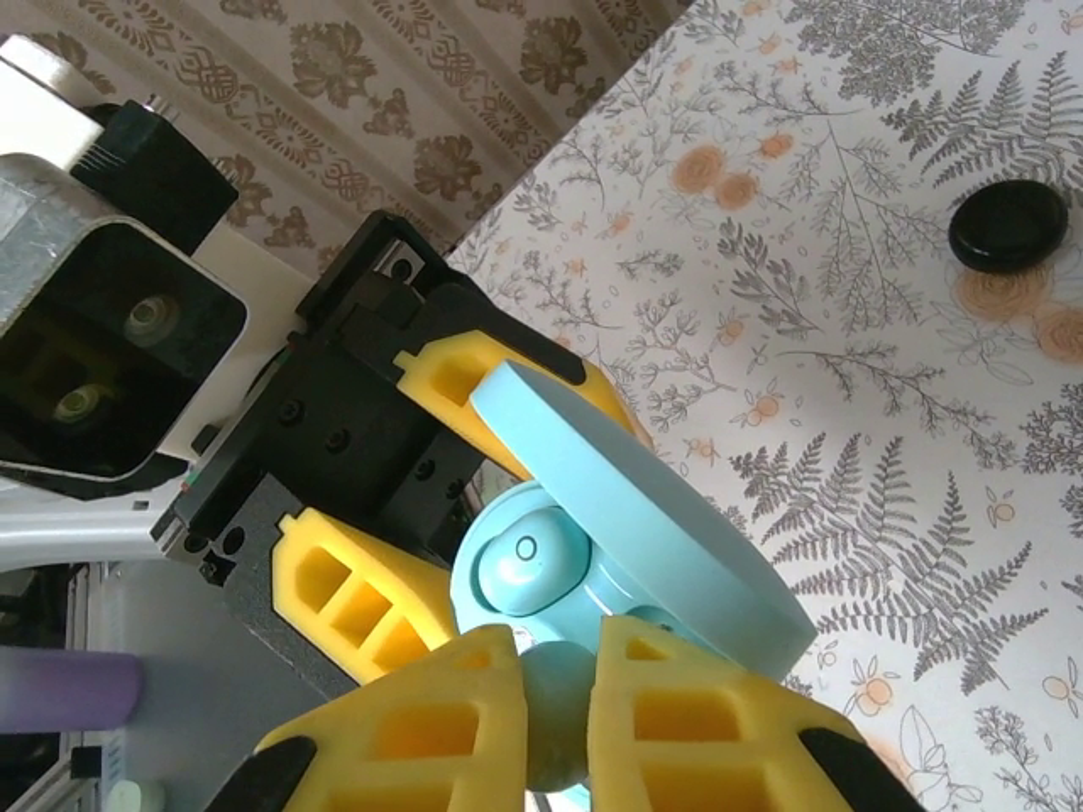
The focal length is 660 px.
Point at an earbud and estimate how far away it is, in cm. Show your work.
Pixel: (535, 562)
Endpoints: (507, 530), (559, 597)
Span in pixels = √((559 - 507)² + (597 - 530)²) = 85 px
Physical span ≈ 1.4 cm
Distance = focal length × physical span / span in pixels = 660 × 1.4 / 85 = 10.9 cm
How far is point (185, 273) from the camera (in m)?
0.107
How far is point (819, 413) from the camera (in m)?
0.363
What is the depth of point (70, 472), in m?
0.110
